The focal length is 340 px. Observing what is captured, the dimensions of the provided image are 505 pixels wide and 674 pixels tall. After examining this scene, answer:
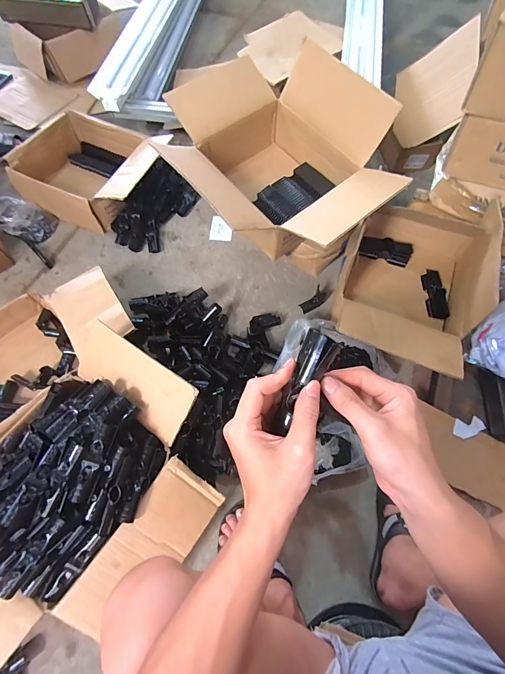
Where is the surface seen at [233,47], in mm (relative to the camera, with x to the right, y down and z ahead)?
(-83, -1236, 1444)

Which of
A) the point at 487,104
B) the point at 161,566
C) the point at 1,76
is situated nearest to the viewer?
the point at 161,566

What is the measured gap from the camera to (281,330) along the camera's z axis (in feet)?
2.97

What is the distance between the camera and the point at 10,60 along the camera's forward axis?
1.54 m

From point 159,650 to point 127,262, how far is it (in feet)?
3.02

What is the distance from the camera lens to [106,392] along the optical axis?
64.4cm

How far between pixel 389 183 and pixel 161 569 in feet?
2.54

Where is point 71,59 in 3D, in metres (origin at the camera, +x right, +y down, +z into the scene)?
(-0.699, -1.068, 1.303)

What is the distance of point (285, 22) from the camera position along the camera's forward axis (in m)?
1.22

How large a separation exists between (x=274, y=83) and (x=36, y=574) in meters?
1.42

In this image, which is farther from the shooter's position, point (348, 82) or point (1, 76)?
point (1, 76)

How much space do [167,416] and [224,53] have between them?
1.56m

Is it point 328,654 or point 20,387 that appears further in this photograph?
point 20,387

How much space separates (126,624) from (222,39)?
1.92 meters

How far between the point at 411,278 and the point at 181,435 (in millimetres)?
707

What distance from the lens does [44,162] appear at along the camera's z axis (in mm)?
1093

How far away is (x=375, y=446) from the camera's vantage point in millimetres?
294

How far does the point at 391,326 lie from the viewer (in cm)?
72.3

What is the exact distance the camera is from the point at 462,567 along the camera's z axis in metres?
0.30

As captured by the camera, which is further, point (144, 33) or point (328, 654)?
point (144, 33)

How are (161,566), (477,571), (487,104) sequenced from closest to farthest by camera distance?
(477,571)
(161,566)
(487,104)

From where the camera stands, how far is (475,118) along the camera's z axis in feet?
2.11

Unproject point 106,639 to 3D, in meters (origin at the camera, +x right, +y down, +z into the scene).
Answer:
(-0.140, 0.291, 0.325)
